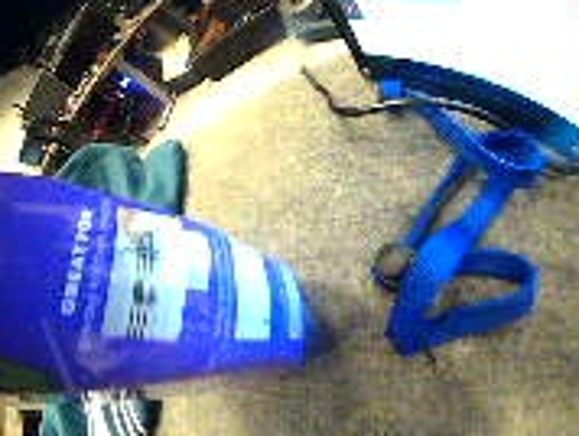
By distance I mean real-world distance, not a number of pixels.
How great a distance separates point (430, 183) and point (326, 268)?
59mm

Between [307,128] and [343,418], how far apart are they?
0.501 ft

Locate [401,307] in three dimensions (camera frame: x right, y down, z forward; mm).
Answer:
(34, 25, 67)

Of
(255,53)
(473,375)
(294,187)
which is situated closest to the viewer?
(473,375)

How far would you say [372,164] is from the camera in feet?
0.39

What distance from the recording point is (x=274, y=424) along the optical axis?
8.7 centimetres

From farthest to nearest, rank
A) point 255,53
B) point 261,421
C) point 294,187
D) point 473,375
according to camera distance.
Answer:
point 255,53 → point 294,187 → point 261,421 → point 473,375

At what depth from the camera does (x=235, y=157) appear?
0.17 m

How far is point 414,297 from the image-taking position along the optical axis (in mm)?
65

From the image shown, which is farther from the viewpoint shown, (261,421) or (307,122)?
(307,122)

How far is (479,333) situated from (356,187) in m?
0.08

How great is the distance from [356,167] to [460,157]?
1.91 inches

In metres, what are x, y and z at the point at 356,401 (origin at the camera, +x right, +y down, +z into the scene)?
(0.028, 0.070, 0.078)

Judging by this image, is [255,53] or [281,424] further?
[255,53]

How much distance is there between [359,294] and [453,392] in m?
0.05

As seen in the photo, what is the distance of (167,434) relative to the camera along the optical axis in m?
0.11

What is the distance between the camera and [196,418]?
0.11m

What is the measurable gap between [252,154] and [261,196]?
0.125ft

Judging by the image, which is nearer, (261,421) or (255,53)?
(261,421)

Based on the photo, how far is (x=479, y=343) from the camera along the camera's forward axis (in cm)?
6.7

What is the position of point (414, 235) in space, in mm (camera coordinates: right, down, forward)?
(48, 5, 89)

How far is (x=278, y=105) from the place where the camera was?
175 millimetres

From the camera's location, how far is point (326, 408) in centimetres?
8.2
